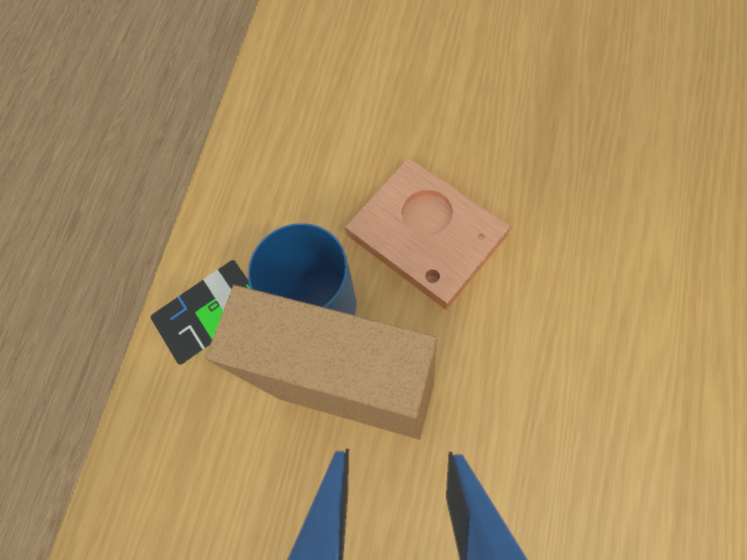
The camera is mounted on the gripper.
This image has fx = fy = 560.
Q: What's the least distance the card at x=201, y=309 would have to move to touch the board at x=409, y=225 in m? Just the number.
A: 0.091
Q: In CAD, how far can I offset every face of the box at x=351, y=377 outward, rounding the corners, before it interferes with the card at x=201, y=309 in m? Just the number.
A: 0.047
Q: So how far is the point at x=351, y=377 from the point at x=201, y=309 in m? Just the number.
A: 0.235
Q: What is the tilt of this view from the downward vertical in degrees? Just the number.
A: 20
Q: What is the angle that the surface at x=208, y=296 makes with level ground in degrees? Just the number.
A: 0
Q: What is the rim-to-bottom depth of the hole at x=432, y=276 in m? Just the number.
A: 0.015
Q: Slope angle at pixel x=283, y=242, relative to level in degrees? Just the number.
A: 88
